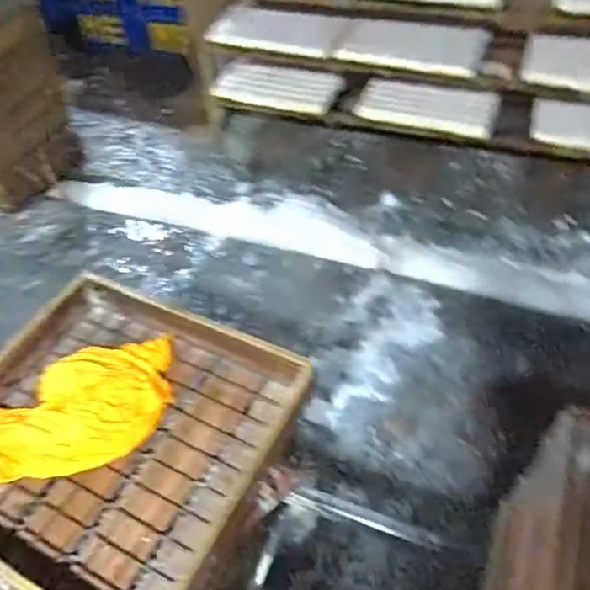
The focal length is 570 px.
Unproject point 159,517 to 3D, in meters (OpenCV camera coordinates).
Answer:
(-0.229, 0.374, 0.917)

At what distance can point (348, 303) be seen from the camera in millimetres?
2144

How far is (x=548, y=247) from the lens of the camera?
7.397ft

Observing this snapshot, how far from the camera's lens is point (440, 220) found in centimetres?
240.8

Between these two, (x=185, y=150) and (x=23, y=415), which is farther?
(x=185, y=150)

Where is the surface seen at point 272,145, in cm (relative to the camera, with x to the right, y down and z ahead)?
(-11.1, -68.1, 265.3)

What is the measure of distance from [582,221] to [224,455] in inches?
74.81

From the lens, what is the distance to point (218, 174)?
2720mm

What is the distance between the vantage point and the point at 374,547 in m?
1.493

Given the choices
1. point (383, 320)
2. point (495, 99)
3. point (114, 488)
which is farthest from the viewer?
point (495, 99)

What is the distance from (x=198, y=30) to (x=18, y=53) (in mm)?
739

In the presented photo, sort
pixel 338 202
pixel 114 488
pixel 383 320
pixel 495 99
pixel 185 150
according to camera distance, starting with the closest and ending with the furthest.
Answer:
pixel 114 488 < pixel 383 320 < pixel 495 99 < pixel 338 202 < pixel 185 150

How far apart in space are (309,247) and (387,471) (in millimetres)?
1017

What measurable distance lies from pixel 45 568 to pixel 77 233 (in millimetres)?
1787

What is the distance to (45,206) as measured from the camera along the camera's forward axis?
2457mm

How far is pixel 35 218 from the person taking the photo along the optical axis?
2.404 meters

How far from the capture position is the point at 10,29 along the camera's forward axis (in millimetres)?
2249

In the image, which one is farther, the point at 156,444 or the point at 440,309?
the point at 440,309

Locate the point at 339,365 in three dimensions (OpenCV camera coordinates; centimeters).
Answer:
(15.5, 25.6, 203.6)

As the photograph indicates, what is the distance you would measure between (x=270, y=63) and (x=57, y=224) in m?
1.129

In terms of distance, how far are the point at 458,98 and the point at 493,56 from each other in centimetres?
19.7

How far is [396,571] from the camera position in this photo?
1.456 meters

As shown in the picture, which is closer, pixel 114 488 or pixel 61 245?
pixel 114 488
